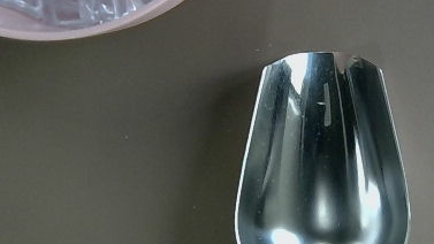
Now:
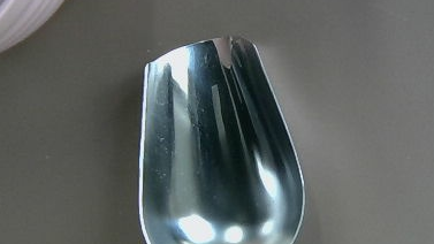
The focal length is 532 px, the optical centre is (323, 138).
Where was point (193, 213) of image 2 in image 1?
[283, 224]
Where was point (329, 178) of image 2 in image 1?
[417, 210]
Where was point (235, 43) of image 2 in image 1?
[356, 62]
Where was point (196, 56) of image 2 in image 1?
[313, 67]
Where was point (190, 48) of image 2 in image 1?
[308, 58]
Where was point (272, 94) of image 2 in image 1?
[390, 121]
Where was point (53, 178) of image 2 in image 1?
[130, 160]
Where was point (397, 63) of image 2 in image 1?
out of view
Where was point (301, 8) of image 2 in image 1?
[422, 38]
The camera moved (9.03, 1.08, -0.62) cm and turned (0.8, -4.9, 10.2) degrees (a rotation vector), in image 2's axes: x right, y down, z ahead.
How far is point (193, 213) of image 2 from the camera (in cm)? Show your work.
In image 1: (283, 224)
Lens distortion: small
Without the rotation = (283, 224) rotated by (-0.8, 4.9, -10.2) degrees = (345, 233)
Shift in x = 345 − 193 = 152 px
Pixels from centre = 345 − 323 = 22 px
Depth = (focal length × move right − pixels from centre × move ahead) ÷ shift = (532 × 9.03 − 22 × (-0.62)) ÷ 152 = (4803.96 − (-13.64)) ÷ 152 = 4817.6 ÷ 152 = 31.7 cm
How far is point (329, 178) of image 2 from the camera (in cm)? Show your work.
In image 1: (417, 210)
Lens distortion: small
Without the rotation = (417, 210) rotated by (-0.8, 4.9, -10.2) degrees = (477, 197)
Shift in x = 477 − 329 = 148 px
Pixels from centre = 477 − 323 = 154 px
Depth = (focal length × move right − pixels from centre × move ahead) ÷ shift = (532 × 9.03 − 154 × (-0.62)) ÷ 148 = (4803.96 − (-95.48)) ÷ 148 = 4899.44 ÷ 148 = 33.1 cm
